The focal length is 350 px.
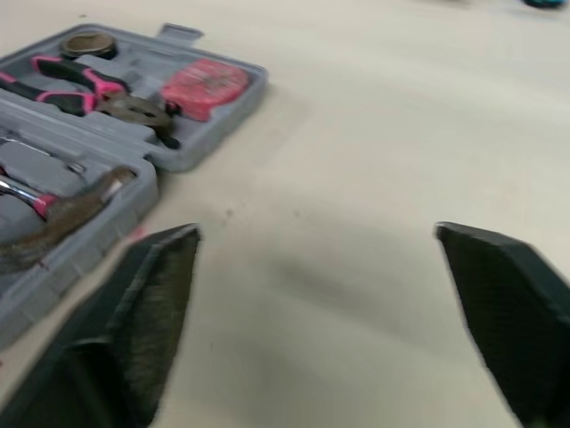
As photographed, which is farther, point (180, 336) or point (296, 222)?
point (296, 222)

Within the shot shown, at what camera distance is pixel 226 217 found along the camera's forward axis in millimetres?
186

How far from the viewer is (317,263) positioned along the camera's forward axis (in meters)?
0.167

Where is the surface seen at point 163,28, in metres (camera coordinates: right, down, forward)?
(-0.110, -0.165, 0.312)

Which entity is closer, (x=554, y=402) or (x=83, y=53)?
(x=554, y=402)

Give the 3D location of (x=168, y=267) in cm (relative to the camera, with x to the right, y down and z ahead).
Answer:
(-2.5, 1.2, 7.6)

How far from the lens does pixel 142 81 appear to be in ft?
0.857

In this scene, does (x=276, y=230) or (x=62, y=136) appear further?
(x=62, y=136)

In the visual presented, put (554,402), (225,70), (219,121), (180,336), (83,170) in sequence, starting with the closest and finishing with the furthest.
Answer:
1. (554,402)
2. (180,336)
3. (83,170)
4. (219,121)
5. (225,70)

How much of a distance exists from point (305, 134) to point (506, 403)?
19.7 cm

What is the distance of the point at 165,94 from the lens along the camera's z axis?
9.61 inches

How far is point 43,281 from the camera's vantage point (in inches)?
5.65

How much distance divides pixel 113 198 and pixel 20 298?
6.1 centimetres

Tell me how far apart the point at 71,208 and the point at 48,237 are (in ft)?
0.061

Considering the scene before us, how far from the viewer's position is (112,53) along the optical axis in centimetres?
29.7

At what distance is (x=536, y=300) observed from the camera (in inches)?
2.42

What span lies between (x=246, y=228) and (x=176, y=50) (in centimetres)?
20.0

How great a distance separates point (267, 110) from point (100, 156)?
0.119 metres

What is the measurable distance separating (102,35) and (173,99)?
0.136 meters

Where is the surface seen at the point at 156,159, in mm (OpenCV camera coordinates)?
(-75, -31, 203)

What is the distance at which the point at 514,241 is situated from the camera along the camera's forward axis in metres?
0.075

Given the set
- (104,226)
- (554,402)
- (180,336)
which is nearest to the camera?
(554,402)

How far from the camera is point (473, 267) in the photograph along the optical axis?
8.3 centimetres
